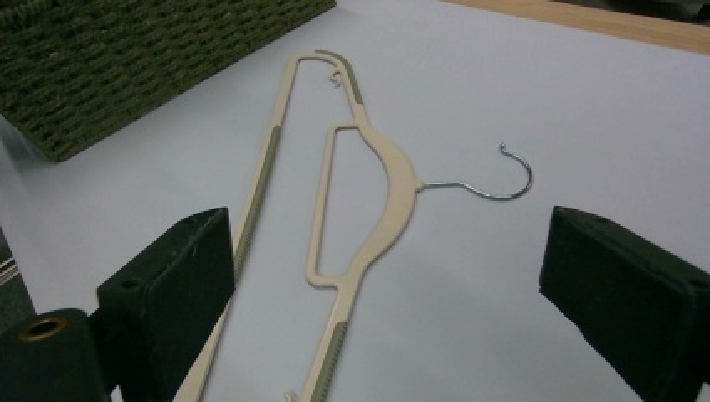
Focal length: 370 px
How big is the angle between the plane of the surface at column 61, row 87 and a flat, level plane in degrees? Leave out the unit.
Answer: 87
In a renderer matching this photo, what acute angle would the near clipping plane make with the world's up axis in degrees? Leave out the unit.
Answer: 49
